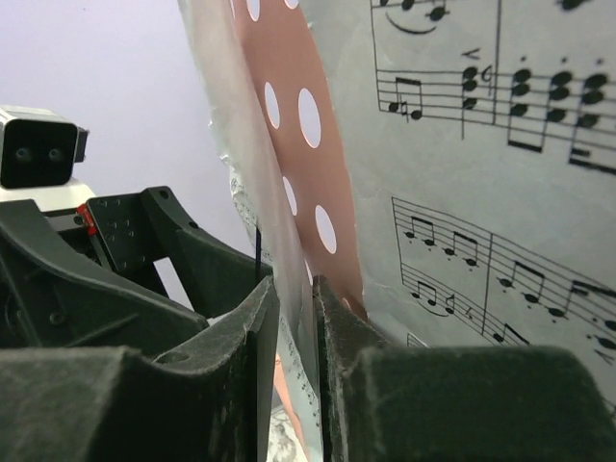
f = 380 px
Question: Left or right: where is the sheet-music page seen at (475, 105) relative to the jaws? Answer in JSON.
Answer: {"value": "right"}

